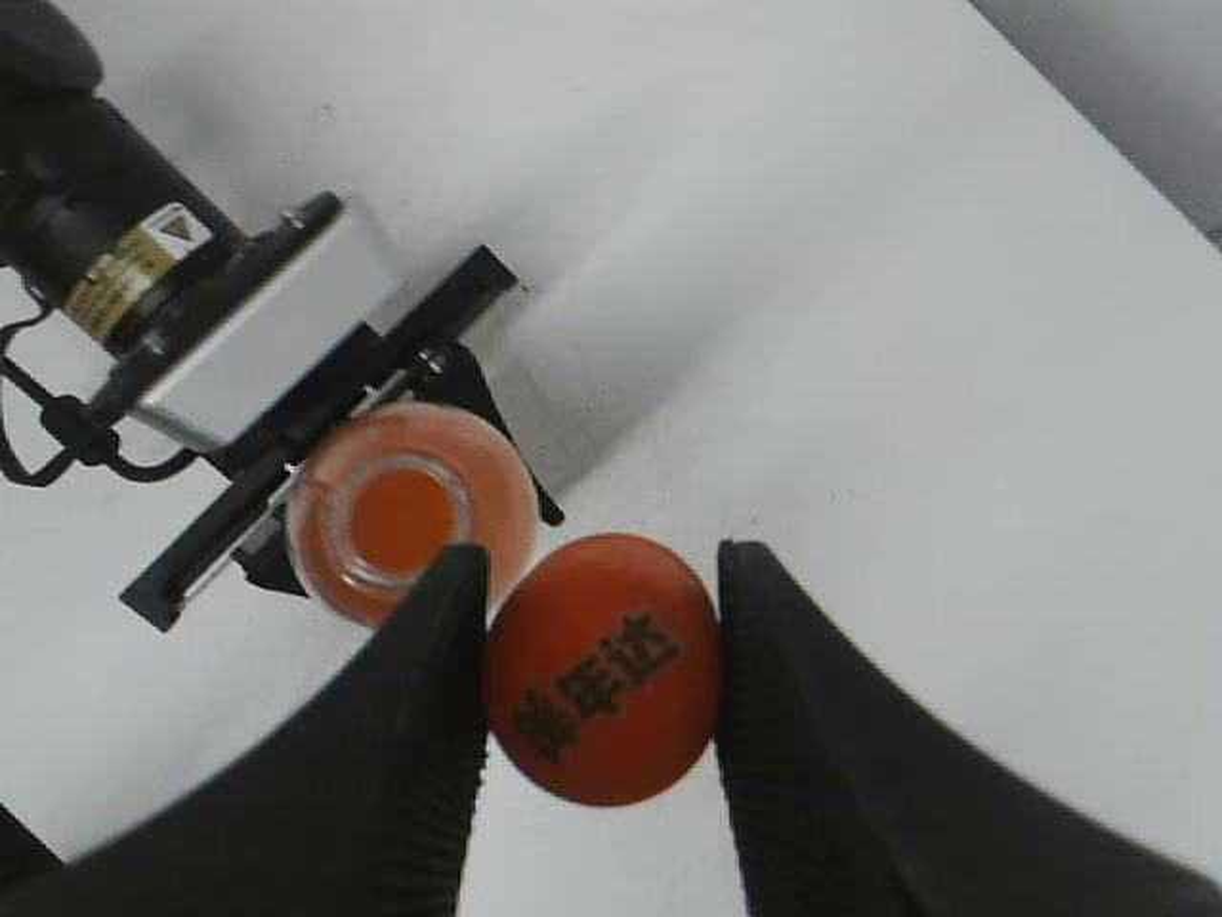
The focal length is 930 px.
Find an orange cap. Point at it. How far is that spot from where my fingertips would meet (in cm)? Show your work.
Where the fingertips would meet: pixel (606, 620), depth ≈ 12.1 cm
Orange cap: pixel (606, 665), depth ≈ 10.4 cm
Forward = object depth − fingertip depth = 10.4 − 12.1 = -1.7 cm
Right of the fingertips ≈ 0.0 cm
Down from the fingertips ≈ 0.1 cm
Straight-line distance = √(forward² + right² + down²) = √((-1.7)² + 0.0² + 0.1²) = 1.7 cm
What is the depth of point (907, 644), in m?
0.42
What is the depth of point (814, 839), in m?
0.07
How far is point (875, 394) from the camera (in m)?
0.44
